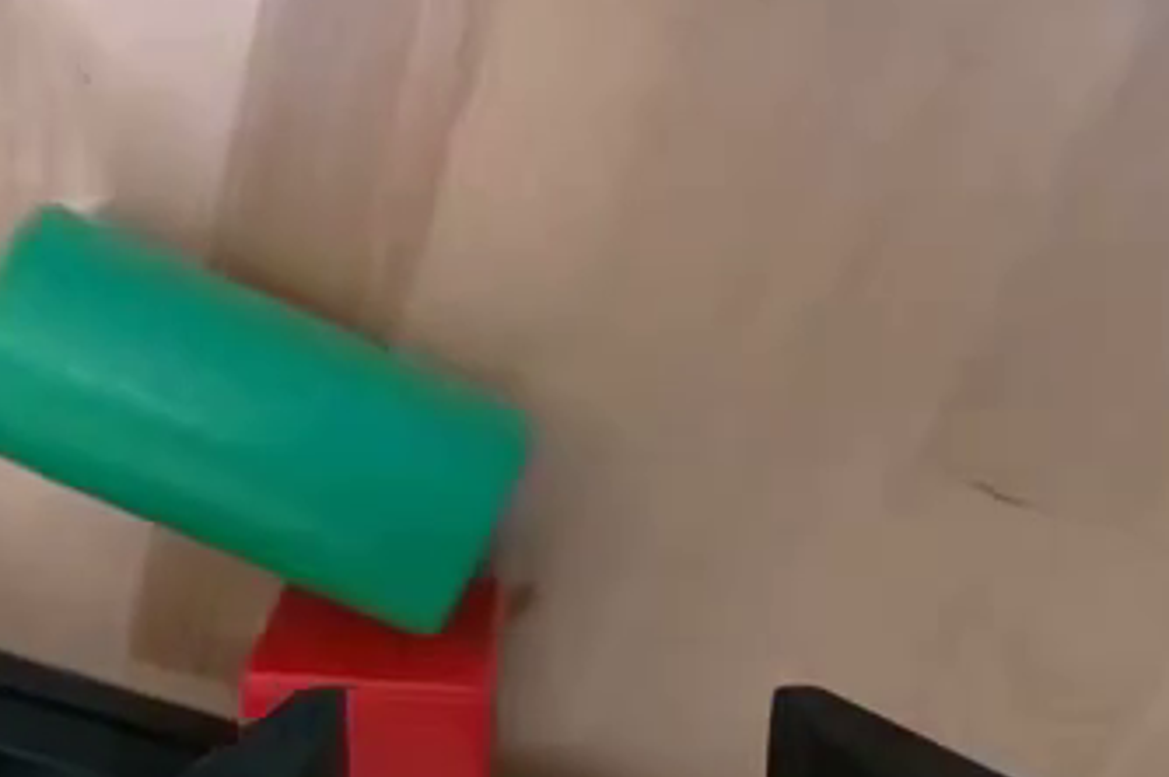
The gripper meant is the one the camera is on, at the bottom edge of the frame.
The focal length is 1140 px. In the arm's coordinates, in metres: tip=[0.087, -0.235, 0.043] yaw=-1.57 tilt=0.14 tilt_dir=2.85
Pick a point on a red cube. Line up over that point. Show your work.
Red cube: pixel (376, 736)
Where the gripper would land: (534, 520)
Gap right in the image ≈ -0.019 m
Gap up in the image ≈ -0.015 m
Image right, in the arm's axes = (cos(yaw), sin(yaw)) = (cos(-1.57), sin(-1.57)) = (0.001, -1.000)
Image up, in the arm's axes = (-sin(yaw), cos(yaw)) = (1.000, 0.001)
Move = gap right * image right + gap up * image up = -0.019 * (0.001, -1.000) + (-0.015) * (1.000, 0.001) = (-0.015, 0.019) m
Goal = tip + move = (0.087, -0.235) + (-0.015, 0.019) = (0.072, -0.216) m
Length of the move = sqrt((-0.015)^2 + 0.019^2) = 0.024 m
Lined up already (within 0.02 m)? 0.024 >= 0.02, so no
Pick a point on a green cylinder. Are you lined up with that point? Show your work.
Green cylinder: pixel (232, 463)
Where the gripper would land: (534, 520)
Gap right in the image ≈ -0.033 m
Gap up in the image ≈ 0.020 m
Image right, in the arm's axes = (cos(yaw), sin(yaw)) = (cos(-1.57), sin(-1.57)) = (0.001, -1.000)
Image up, in the arm's axes = (-sin(yaw), cos(yaw)) = (1.000, 0.001)
Move = gap right * image right + gap up * image up = -0.033 * (0.001, -1.000) + 0.020 * (1.000, 0.001) = (0.020, 0.033) m
Goal = tip + move = (0.087, -0.235) + (0.020, 0.033) = (0.107, -0.202) m
Length of the move = sqrt(0.020^2 + 0.033^2) = 0.039 m
Lined up (within 0.02 m)? 0.039 >= 0.02, so no
